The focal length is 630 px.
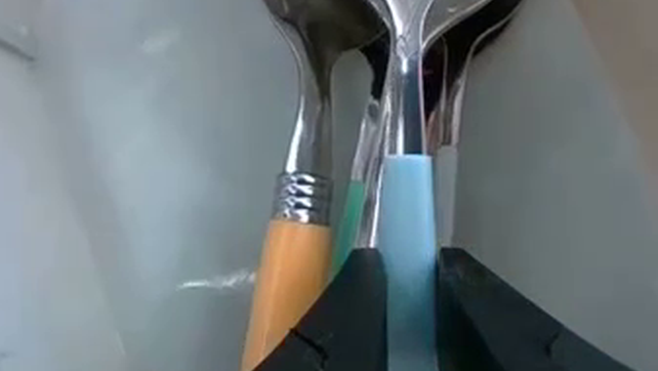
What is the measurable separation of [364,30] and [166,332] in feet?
0.27

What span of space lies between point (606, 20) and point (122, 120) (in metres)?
0.12

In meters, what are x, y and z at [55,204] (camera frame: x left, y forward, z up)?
(0.064, 0.152, -0.004)

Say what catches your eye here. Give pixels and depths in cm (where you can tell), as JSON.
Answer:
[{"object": "blue-handled spoon", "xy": [407, 65], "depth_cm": 10.7}, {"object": "orange-handled spoon", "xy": [289, 163]}]

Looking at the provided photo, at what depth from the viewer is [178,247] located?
14.7 cm

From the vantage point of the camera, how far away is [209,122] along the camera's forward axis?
0.15 m

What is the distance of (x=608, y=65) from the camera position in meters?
0.14

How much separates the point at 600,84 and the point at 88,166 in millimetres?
121

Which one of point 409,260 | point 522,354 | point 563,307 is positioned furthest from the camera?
point 563,307

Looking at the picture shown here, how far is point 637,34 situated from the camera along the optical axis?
0.14 metres

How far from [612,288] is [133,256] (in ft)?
0.36

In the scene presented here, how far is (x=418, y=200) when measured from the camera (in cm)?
10.3

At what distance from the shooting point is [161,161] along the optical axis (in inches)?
5.92

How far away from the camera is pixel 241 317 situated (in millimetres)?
145

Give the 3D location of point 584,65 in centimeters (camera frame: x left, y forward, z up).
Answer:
(-6.0, 14.4, 2.8)

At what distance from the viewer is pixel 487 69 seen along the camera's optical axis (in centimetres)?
14.5

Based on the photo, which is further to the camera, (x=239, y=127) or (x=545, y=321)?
(x=239, y=127)

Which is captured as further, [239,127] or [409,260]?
[239,127]
